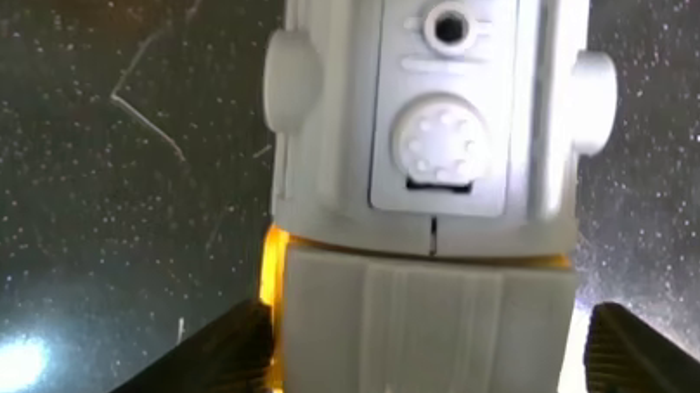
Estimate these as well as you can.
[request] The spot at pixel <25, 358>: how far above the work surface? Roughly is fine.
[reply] 0.00 m.
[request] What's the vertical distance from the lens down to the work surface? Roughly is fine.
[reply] 0.14 m.
